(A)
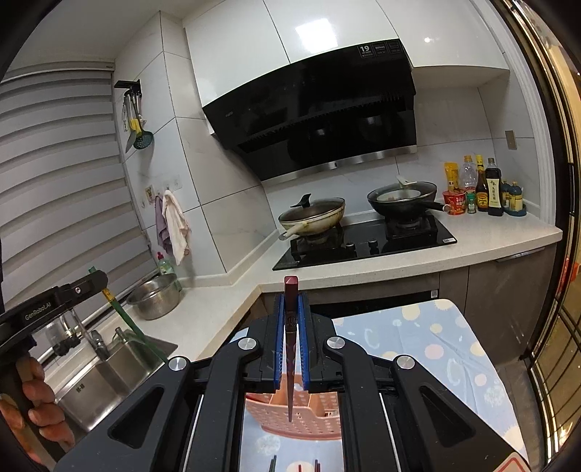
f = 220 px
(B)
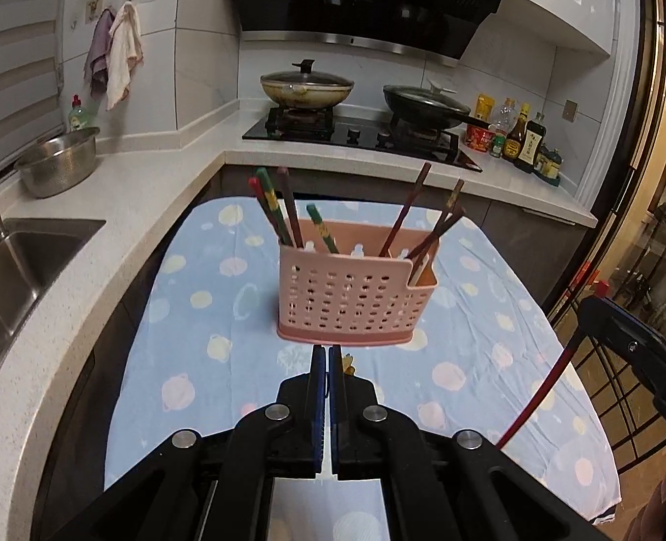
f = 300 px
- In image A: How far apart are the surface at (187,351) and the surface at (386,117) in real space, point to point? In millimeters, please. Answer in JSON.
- {"answer_mm": 1193}
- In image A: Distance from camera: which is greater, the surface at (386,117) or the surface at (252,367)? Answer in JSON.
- {"answer": "surface at (386,117)"}
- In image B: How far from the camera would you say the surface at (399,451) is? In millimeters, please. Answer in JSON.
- {"answer_mm": 63}
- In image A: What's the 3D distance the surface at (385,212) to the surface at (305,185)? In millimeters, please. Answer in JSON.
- {"answer_mm": 543}
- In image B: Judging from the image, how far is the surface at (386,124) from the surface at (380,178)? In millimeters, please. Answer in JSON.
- {"answer_mm": 516}
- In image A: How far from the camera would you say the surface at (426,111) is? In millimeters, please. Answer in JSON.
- {"answer_mm": 891}
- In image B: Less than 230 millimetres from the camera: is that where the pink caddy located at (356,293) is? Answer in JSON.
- {"answer": false}
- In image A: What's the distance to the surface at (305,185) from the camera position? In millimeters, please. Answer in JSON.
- {"answer_mm": 1270}
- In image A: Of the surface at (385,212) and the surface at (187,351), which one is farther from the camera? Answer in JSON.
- {"answer": "surface at (385,212)"}
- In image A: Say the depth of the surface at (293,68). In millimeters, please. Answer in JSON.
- {"answer_mm": 669}
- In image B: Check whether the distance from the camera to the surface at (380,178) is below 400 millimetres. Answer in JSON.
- {"answer": false}
